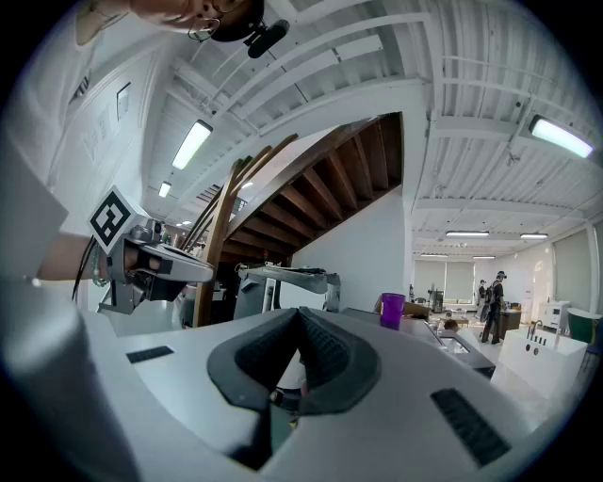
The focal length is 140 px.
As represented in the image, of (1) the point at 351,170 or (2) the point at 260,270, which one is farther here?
(1) the point at 351,170

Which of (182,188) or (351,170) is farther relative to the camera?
(182,188)

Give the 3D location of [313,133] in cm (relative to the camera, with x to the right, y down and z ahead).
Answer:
(11.1, -103.6, 120.5)

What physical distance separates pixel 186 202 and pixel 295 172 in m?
4.039

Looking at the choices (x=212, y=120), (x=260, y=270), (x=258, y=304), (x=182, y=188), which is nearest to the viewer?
(x=258, y=304)

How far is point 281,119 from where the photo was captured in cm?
112.4

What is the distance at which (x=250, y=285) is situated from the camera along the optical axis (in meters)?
0.991

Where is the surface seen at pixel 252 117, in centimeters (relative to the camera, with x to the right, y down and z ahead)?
(-56.6, -140.5, 129.7)

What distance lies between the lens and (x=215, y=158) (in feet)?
6.590

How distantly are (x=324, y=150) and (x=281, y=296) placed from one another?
1.192 meters

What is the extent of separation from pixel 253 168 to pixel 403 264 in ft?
7.326

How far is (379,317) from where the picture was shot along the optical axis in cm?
83.7

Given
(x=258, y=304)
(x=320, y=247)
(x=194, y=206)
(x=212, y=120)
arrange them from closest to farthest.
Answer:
1. (x=258, y=304)
2. (x=212, y=120)
3. (x=320, y=247)
4. (x=194, y=206)

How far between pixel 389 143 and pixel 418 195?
0.998 meters

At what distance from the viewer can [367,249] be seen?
6.349 ft

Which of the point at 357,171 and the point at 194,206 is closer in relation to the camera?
the point at 357,171

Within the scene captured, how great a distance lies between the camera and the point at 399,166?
1557 mm

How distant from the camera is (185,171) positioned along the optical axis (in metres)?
2.331

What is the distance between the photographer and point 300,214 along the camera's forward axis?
1.783 metres

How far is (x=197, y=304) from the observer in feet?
4.258

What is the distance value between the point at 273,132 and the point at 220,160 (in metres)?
1.235

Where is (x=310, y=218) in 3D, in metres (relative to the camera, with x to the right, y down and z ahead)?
(0.114, -0.268, 1.901)

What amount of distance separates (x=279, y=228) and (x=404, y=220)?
180.0 cm
